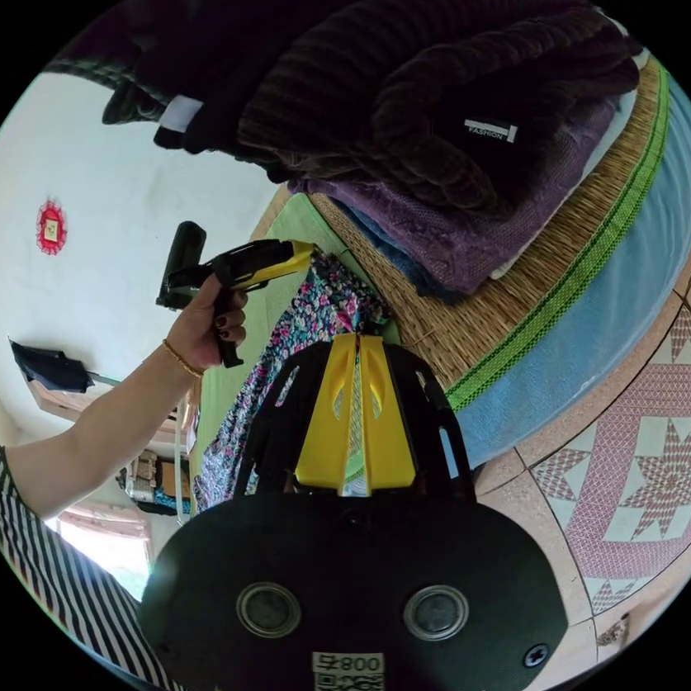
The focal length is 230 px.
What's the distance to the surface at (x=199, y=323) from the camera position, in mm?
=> 214 mm.
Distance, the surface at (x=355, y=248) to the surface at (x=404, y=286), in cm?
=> 8.5 cm.
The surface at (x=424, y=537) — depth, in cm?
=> 4.0 cm.
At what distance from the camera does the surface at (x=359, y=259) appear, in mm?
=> 227 mm.
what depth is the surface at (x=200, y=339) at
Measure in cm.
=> 22.0 cm.
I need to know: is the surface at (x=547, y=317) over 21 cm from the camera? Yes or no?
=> No.
